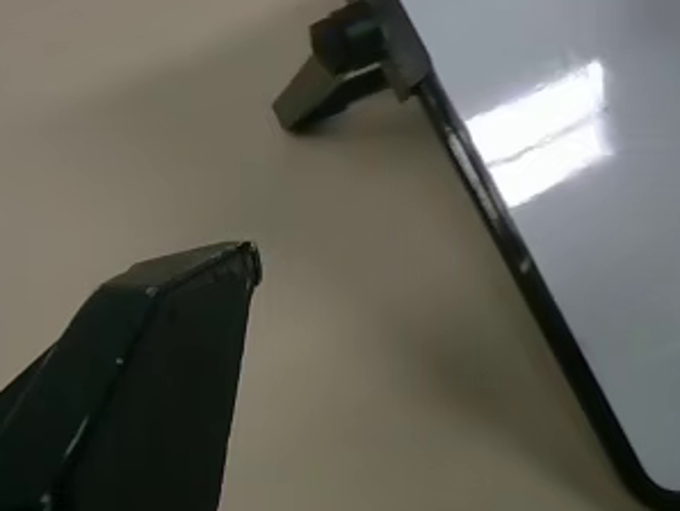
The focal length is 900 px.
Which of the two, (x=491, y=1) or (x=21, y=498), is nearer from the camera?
(x=21, y=498)

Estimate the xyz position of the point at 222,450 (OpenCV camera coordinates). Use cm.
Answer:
(-1.1, 2.0, 9.4)

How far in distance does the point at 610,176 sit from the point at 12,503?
159mm

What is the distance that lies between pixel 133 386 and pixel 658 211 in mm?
152

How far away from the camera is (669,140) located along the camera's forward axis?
0.198 metres

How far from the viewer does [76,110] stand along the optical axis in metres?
0.327

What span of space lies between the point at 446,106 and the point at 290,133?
133mm

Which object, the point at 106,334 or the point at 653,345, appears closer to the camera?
the point at 106,334

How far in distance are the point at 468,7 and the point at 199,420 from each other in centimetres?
13.8

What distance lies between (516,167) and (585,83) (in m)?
0.027

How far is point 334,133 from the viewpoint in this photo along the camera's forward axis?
32.1 cm

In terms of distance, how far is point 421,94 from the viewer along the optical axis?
196 millimetres

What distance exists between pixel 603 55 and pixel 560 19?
0.52 inches

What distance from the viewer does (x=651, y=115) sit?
0.652 feet

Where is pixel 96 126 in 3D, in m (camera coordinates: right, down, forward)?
(-0.083, -0.045, 0.324)

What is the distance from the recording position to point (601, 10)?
20.1 cm

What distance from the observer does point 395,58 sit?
0.194 m

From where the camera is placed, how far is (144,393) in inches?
2.95

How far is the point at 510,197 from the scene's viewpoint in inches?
7.60

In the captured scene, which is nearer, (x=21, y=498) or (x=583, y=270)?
(x=21, y=498)

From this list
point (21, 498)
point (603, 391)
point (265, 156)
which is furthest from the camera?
point (265, 156)

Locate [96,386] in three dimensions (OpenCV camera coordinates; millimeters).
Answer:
(-18, 10, 70)

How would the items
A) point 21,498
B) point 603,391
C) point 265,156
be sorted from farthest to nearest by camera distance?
point 265,156, point 603,391, point 21,498
